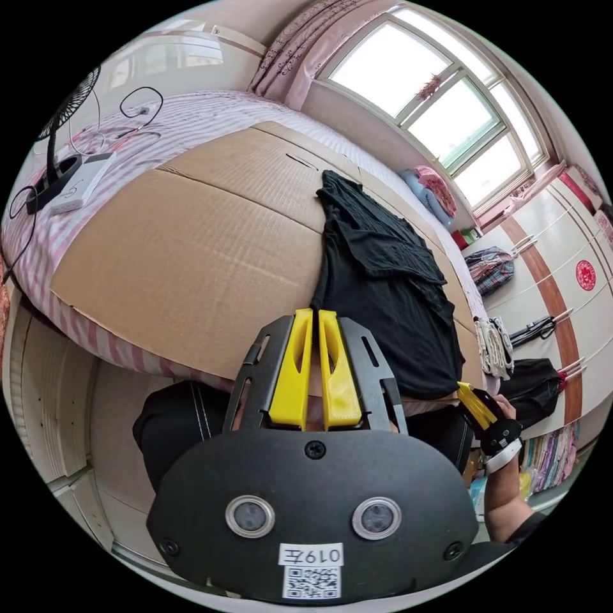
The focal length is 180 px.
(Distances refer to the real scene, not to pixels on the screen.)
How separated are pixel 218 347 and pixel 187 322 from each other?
0.179ft

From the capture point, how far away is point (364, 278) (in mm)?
414

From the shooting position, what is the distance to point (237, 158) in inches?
16.39

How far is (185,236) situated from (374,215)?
2.186 feet

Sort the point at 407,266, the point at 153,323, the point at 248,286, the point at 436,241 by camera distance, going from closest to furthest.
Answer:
the point at 153,323 → the point at 248,286 → the point at 407,266 → the point at 436,241

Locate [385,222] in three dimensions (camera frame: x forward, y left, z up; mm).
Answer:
(683, -334, 381)

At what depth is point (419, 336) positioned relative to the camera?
0.464 meters

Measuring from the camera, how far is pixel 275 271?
31.4 centimetres

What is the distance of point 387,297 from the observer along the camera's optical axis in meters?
0.442

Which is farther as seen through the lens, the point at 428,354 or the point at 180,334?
the point at 428,354

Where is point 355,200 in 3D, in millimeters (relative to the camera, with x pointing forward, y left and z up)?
(632, -190, 442)

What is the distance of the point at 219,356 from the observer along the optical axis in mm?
217

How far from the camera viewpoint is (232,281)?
0.871 feet

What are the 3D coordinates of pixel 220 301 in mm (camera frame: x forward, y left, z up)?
(245, 129, 15)

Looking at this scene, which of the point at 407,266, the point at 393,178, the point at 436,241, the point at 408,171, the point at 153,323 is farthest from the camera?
the point at 408,171

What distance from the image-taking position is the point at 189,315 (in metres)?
0.216

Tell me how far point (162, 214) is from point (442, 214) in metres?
3.017

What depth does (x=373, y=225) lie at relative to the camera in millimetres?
595

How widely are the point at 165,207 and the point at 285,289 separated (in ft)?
0.961

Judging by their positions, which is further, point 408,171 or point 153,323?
point 408,171

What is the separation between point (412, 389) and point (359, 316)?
0.232 m

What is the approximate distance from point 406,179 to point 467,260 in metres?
1.729

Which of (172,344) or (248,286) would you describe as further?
(248,286)
